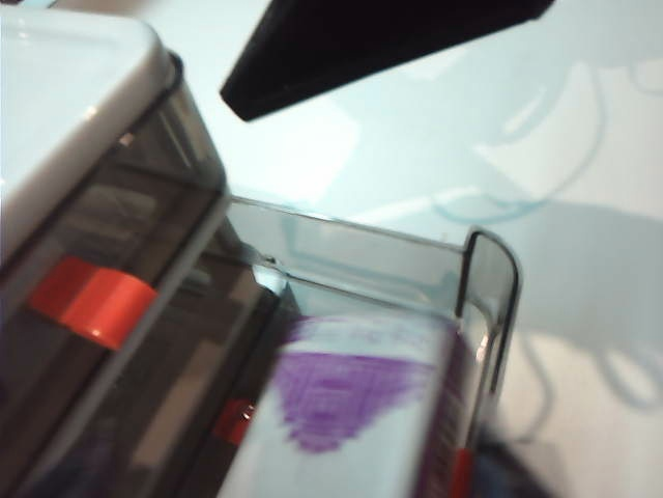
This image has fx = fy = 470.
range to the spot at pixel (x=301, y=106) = 0.340 metres
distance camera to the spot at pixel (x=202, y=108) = 0.354 metres
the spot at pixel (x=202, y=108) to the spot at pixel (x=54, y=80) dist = 0.260 metres
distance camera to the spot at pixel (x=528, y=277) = 0.238 metres
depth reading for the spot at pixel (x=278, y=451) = 0.122 metres
